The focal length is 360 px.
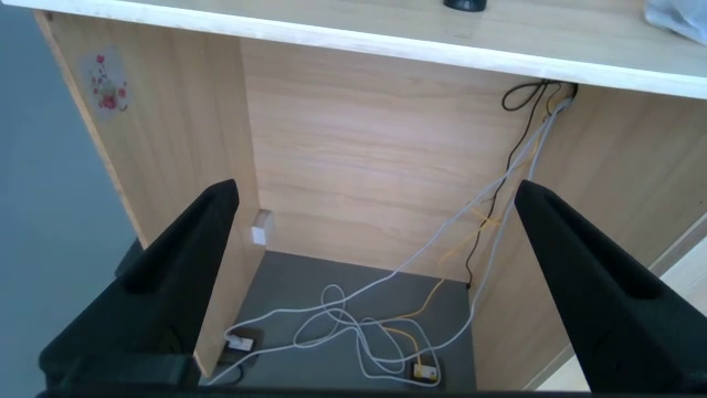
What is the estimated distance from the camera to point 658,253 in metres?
0.504

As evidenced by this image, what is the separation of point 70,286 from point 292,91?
1027mm

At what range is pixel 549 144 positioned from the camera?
0.840m

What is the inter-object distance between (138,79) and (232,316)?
2.568ft

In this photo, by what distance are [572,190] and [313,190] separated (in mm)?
660

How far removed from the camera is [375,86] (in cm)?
86.0

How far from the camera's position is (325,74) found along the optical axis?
85.4cm

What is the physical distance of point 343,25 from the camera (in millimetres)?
326

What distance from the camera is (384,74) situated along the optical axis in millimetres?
840

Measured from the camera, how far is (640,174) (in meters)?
0.556

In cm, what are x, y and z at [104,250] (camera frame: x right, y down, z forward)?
(-89.0, 15.4, 133.1)

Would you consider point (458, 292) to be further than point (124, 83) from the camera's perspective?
Yes

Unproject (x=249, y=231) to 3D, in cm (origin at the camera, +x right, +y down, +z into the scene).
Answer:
(-30.8, 7.3, 110.5)

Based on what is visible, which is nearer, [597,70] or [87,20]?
[597,70]

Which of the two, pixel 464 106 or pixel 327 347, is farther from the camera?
pixel 327 347

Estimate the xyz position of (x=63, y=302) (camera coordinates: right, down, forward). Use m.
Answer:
(-0.940, 0.308, 1.211)

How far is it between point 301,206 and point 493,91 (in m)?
0.622

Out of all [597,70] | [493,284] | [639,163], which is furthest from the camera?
[493,284]

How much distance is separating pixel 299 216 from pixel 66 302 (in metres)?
0.814

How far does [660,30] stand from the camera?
42.4 centimetres

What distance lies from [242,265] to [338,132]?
494 mm

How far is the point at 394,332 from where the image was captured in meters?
1.146

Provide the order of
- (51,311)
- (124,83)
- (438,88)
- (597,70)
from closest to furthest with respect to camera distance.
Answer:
1. (597,70)
2. (124,83)
3. (438,88)
4. (51,311)
